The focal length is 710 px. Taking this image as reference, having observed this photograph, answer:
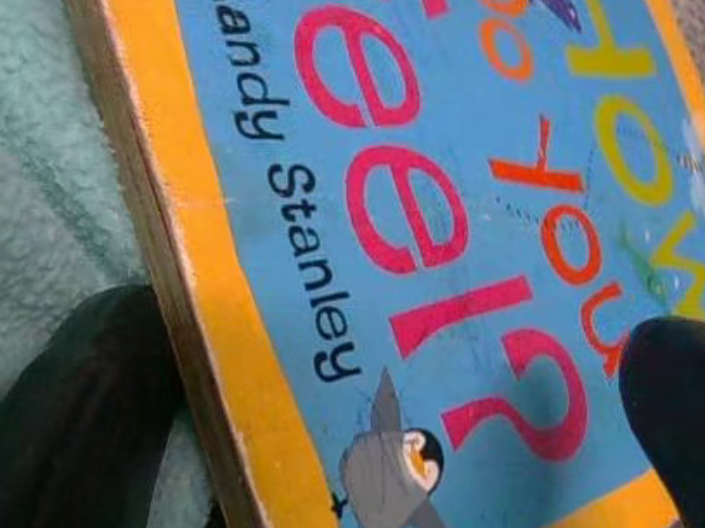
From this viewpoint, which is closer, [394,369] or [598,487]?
[394,369]

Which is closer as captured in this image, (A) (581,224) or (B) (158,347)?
(B) (158,347)

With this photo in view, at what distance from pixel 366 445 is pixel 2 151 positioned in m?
0.059

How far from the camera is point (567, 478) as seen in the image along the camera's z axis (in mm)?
118

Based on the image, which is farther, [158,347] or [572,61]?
[572,61]

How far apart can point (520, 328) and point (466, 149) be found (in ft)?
0.109

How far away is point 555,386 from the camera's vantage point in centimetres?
12.3

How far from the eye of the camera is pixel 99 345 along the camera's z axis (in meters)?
0.078

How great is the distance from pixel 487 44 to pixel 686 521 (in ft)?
0.307

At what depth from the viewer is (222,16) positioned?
103 mm

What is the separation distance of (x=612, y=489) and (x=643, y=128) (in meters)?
0.086

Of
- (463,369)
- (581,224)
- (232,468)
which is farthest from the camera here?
(581,224)

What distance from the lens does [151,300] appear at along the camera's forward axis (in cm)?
9.3

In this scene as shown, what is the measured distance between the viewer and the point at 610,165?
153 millimetres

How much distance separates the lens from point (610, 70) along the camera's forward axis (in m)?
0.165

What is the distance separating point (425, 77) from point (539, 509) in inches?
2.99

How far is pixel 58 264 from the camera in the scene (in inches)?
3.58

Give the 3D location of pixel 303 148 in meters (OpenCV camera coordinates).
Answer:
(-0.007, -0.017, 0.105)

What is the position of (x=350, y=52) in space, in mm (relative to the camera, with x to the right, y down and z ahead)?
(0, -34, 117)

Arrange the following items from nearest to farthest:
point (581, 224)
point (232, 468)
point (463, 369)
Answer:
point (232, 468), point (463, 369), point (581, 224)

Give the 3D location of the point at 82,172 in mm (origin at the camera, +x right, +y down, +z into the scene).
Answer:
(-36, -12, 95)

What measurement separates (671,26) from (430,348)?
135 millimetres

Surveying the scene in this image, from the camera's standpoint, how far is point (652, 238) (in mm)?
156
